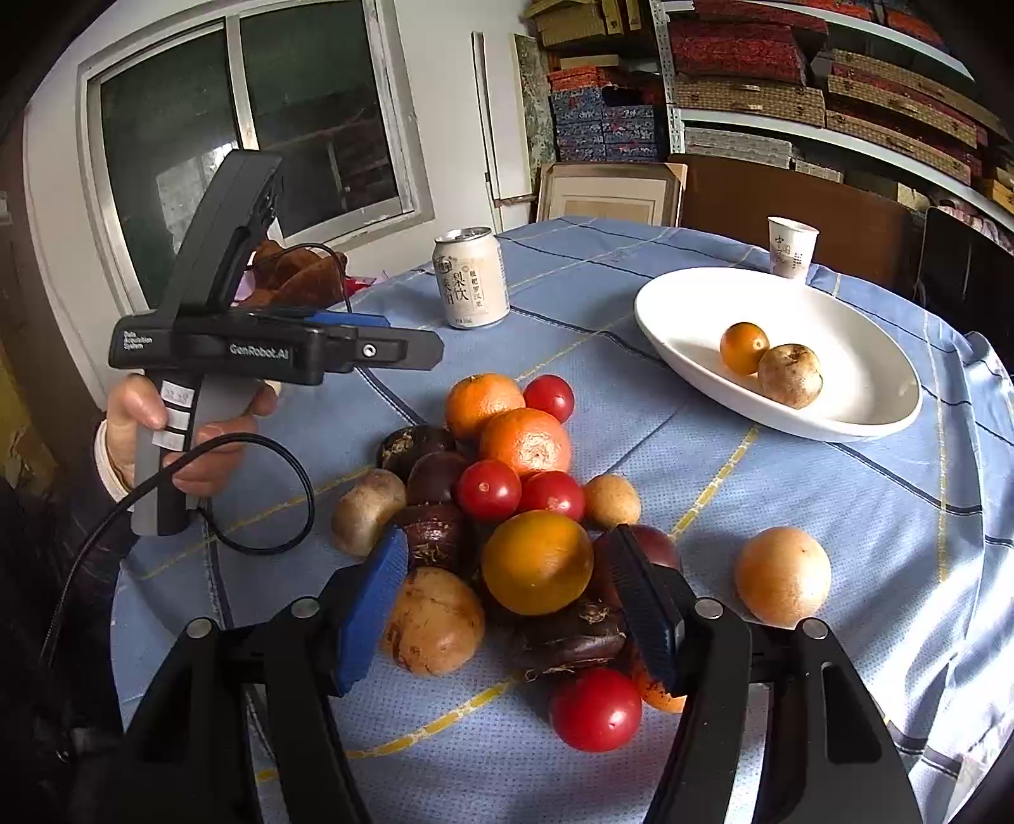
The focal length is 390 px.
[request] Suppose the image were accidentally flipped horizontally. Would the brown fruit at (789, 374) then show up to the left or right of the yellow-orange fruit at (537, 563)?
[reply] left
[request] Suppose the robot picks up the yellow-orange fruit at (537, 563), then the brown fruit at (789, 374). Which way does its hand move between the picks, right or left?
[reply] right
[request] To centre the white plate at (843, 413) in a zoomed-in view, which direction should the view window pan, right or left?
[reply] right
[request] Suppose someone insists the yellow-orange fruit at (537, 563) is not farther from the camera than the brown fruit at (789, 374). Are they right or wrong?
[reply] right
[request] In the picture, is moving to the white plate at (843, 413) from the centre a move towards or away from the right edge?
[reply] towards
